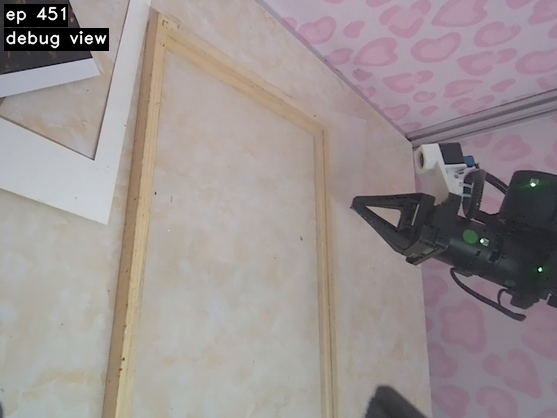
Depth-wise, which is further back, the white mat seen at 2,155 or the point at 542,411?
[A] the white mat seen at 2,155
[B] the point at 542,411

B

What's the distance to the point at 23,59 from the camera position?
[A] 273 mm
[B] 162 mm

A

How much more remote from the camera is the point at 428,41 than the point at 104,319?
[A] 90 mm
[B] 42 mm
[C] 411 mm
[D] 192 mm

C

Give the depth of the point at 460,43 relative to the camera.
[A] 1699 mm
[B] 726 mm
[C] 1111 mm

B

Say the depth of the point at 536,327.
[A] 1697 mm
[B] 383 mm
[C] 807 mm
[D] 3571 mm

C

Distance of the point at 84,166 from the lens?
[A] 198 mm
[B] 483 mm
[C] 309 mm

C

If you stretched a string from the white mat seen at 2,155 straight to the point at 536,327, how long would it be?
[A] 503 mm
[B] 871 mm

B

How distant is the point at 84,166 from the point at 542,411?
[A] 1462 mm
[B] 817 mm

B

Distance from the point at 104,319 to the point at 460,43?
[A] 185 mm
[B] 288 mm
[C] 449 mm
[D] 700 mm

D

